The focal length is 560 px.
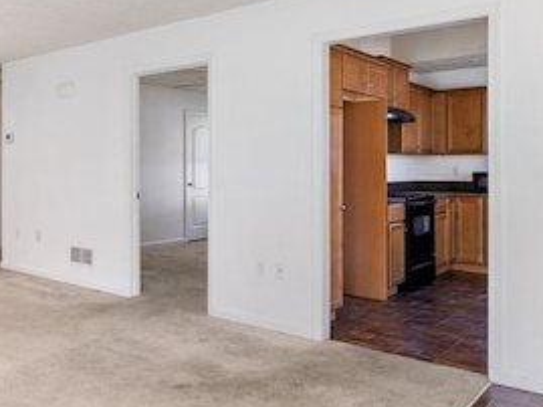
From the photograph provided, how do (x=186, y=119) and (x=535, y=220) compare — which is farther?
(x=186, y=119)

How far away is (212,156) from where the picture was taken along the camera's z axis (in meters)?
4.72

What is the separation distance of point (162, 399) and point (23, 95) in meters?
4.62

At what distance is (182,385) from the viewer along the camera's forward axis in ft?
10.7

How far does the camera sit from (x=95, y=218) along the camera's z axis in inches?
221

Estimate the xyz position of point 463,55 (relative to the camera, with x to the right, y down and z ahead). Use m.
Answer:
(1.93, -1.57, 6.23)

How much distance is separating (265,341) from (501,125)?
6.92 ft

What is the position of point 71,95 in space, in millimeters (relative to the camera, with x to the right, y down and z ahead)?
(-2183, -1174, 5752)

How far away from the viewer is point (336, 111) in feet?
16.1

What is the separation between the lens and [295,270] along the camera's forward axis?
4347 mm

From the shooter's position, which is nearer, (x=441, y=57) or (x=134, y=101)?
(x=134, y=101)

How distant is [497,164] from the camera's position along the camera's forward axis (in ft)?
11.6

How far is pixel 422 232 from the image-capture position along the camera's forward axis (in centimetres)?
621

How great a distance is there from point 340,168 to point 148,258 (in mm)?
3628

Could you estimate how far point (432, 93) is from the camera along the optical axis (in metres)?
7.51

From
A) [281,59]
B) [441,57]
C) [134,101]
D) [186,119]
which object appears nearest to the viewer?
[281,59]

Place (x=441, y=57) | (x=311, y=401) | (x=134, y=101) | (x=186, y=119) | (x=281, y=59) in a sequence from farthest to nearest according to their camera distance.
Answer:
1. (x=186, y=119)
2. (x=441, y=57)
3. (x=134, y=101)
4. (x=281, y=59)
5. (x=311, y=401)

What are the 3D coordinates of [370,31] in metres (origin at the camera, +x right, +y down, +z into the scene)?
(0.64, -1.19, 3.96)

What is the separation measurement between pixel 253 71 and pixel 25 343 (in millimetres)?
2692

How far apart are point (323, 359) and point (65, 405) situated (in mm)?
1707

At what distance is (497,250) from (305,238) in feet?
4.19

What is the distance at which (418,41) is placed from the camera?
21.1 ft
